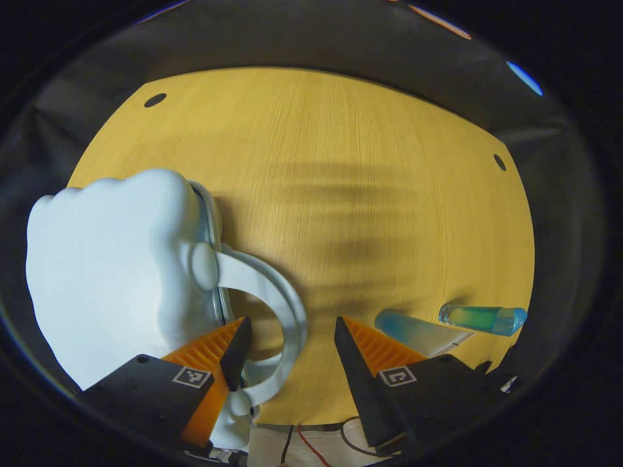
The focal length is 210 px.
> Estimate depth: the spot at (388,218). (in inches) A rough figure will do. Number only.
11
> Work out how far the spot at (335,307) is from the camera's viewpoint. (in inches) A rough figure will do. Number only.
9
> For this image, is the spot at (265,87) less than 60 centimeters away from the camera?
Yes
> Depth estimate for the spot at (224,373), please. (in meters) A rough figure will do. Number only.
0.07
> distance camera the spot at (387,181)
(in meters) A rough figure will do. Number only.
0.28
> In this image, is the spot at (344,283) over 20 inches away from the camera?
No
